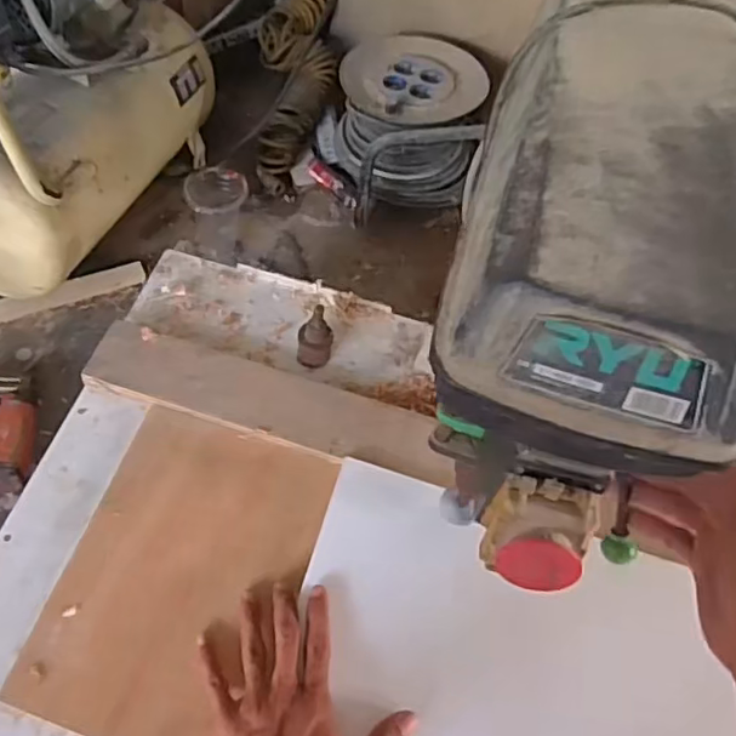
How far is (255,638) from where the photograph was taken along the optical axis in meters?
0.542

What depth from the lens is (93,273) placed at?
1027 millimetres

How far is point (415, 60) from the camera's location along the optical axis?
111.4 centimetres

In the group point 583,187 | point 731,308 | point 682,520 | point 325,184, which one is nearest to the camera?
point 731,308

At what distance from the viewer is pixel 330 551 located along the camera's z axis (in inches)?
23.28

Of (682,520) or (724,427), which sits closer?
(724,427)

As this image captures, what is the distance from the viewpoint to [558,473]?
1.206ft

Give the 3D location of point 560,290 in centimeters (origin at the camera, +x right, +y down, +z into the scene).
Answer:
(8.1, -3.3, 31.6)

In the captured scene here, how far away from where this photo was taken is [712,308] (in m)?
0.315

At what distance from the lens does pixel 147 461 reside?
63.7 centimetres

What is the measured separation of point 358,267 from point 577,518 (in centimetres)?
76.5

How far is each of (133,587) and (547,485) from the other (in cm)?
36.9

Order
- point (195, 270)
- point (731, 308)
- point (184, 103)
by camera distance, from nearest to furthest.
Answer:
1. point (731, 308)
2. point (195, 270)
3. point (184, 103)

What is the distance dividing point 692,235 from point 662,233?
1.4 centimetres

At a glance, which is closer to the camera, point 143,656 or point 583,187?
point 583,187

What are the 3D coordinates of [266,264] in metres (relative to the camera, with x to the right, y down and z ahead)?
(-0.162, -0.159, 1.086)

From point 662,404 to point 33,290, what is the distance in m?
0.802

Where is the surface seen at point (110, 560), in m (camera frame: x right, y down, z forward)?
(-0.219, 0.163, 0.579)

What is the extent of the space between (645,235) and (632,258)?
0.018 meters

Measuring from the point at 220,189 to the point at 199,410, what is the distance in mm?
476

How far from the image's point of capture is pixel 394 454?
2.164ft

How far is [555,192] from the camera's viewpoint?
1.137ft

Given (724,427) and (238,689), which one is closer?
(724,427)
